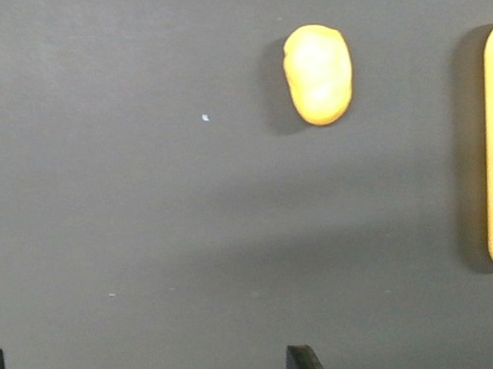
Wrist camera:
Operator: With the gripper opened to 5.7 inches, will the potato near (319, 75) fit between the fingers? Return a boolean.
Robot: true
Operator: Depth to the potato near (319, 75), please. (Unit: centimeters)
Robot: Depth: 43.9 centimeters.
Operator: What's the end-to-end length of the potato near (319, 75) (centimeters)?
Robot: Roughly 9.3 centimeters.
